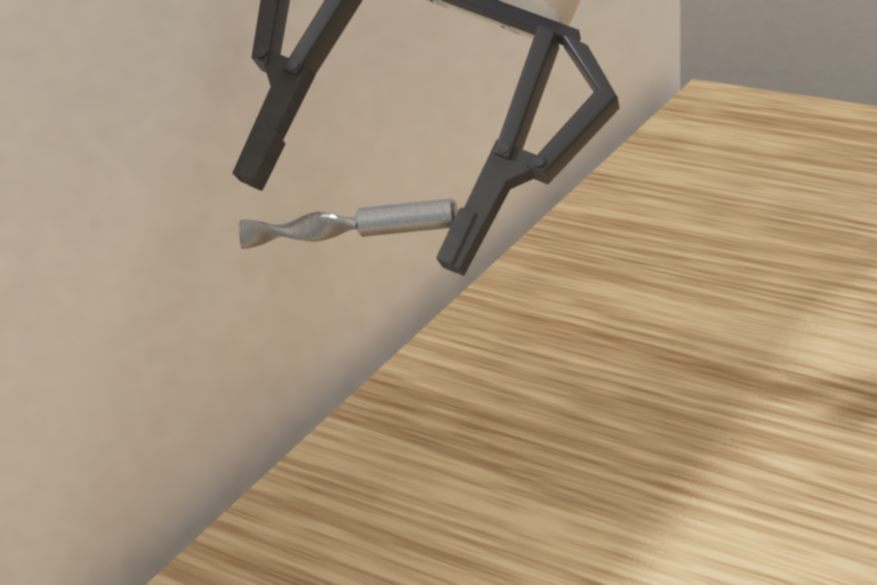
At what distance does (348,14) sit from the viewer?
60.8 cm

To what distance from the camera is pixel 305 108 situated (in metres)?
0.699

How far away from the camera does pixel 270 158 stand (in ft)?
1.953

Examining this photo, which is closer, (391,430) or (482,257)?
(391,430)

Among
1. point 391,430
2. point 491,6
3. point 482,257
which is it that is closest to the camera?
point 491,6

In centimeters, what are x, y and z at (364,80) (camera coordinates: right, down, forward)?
(-3.7, -10.6, 73.6)

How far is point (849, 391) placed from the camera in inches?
28.49

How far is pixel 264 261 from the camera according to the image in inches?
27.44

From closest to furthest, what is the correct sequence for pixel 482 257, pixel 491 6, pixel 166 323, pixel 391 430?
pixel 491 6 → pixel 166 323 → pixel 391 430 → pixel 482 257

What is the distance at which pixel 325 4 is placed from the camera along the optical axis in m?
0.598

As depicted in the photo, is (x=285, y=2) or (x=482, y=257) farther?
(x=482, y=257)

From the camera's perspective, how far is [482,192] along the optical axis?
570 mm

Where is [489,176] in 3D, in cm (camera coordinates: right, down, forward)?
(2.0, -4.5, 57.1)

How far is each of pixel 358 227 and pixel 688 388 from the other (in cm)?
23.6

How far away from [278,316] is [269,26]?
0.546ft

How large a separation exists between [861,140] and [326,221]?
1.639ft

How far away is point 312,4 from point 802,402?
305 mm

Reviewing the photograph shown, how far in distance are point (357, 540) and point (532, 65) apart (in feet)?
0.753

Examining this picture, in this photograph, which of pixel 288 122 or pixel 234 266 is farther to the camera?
pixel 234 266

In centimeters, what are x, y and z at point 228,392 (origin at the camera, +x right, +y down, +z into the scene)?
(-9.9, 4.7, 69.5)

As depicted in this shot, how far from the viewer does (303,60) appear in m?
0.595

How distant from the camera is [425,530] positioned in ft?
2.172

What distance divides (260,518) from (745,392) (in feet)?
0.809
